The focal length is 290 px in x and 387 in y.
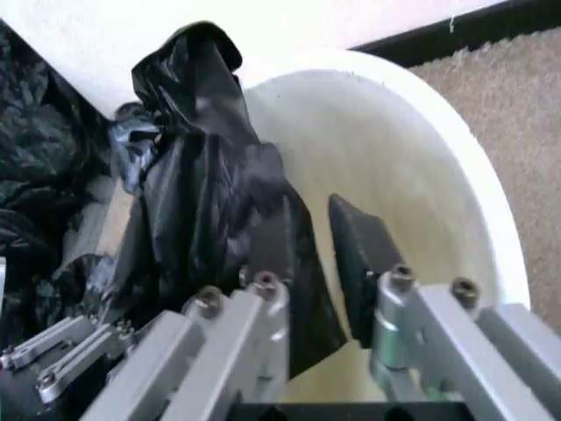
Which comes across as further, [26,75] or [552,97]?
[26,75]

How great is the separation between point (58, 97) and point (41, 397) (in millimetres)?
695

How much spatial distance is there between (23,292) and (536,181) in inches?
36.56

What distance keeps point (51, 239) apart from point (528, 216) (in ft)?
3.04

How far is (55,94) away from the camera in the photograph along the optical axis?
64.9 cm

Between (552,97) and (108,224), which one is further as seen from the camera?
(108,224)

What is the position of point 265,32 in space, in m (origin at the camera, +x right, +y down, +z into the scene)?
(-0.023, -0.240, 0.499)

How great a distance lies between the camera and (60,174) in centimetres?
66.5

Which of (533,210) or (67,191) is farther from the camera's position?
(67,191)

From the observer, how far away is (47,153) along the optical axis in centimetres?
64.4

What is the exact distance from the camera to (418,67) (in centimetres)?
48.4

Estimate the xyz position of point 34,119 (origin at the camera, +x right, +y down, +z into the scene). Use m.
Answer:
(-0.548, -0.158, 0.630)

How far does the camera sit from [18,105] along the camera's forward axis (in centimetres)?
61.8

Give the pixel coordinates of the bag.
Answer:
(202, 184)

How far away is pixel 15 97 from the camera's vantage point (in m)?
0.62

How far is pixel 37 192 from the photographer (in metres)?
0.65

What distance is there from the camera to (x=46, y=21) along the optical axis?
0.54 metres

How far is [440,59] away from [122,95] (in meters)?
0.67
